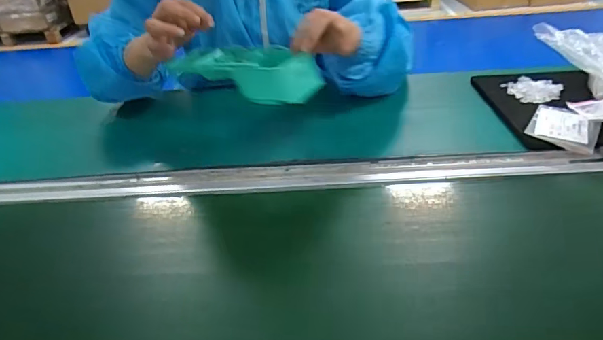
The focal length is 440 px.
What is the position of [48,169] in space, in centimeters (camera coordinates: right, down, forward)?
(-85.9, -0.1, 149.0)

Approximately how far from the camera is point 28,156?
1.40 metres

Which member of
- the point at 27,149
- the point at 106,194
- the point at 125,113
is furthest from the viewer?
the point at 27,149

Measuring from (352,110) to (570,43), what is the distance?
0.34 metres

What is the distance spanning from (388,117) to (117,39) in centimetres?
45.3

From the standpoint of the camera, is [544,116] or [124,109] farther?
[124,109]

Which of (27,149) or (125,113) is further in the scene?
(27,149)

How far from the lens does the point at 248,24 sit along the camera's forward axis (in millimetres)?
754

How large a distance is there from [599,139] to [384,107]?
0.31 meters

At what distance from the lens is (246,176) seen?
562mm

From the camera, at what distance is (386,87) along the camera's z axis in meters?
0.71

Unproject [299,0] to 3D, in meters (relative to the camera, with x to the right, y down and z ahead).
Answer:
(-0.003, -0.294, 0.761)

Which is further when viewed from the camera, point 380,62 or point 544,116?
point 380,62

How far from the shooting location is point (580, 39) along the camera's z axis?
0.67m

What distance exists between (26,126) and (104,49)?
87.7 centimetres

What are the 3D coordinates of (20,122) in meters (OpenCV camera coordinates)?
(-0.847, -0.142, 1.320)

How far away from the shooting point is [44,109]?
4.642 ft

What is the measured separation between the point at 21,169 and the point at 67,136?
19.7 centimetres

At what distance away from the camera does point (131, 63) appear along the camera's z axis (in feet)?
2.16

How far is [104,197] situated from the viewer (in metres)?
0.55

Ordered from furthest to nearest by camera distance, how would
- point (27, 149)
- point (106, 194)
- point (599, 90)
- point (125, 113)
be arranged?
point (27, 149)
point (125, 113)
point (599, 90)
point (106, 194)

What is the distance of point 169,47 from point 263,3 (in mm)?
239

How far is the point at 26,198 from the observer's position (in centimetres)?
53.5
